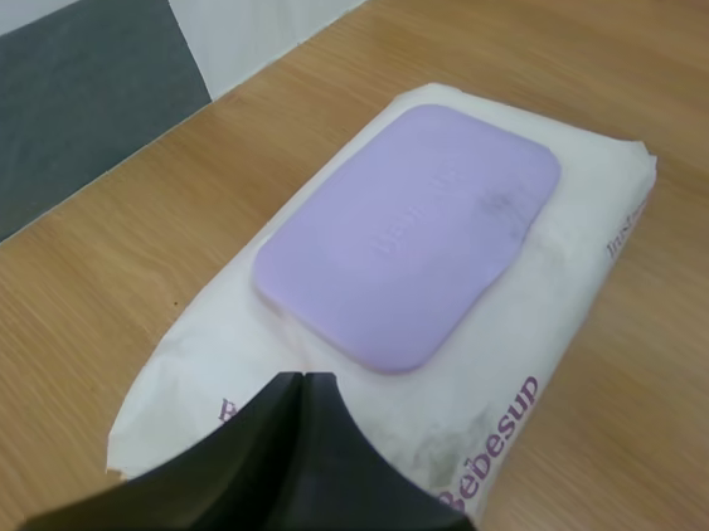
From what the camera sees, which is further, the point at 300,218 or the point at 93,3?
the point at 93,3

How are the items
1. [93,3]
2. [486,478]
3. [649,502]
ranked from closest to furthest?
[486,478] < [649,502] < [93,3]

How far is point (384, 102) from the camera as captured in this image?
1.037 ft

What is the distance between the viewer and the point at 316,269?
159mm

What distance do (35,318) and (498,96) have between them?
0.29 metres

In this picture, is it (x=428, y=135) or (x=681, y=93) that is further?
(x=681, y=93)

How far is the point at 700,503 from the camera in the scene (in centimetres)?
18.5

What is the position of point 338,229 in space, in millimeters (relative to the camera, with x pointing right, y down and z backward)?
(-6, -12, -169)

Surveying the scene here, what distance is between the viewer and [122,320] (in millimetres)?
244

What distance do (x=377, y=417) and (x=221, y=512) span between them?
0.263ft

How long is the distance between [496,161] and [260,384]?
11.4 cm

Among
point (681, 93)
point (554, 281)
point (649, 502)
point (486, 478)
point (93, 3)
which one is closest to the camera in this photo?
point (486, 478)

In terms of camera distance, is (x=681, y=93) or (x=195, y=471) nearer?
(x=195, y=471)

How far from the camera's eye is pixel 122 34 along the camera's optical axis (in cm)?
26.8

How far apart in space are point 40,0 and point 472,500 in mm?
284

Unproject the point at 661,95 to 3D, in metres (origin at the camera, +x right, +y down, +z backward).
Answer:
(0.193, -0.108, -0.304)

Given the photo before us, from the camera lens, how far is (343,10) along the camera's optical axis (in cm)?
37.0

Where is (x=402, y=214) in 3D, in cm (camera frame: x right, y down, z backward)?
(1.6, -1.8, -16.8)

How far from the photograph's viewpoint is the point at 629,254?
0.24 meters

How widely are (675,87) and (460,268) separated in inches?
10.05

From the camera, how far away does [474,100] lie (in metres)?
0.21

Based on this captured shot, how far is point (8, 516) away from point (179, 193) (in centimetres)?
17.4

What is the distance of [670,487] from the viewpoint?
0.619 feet
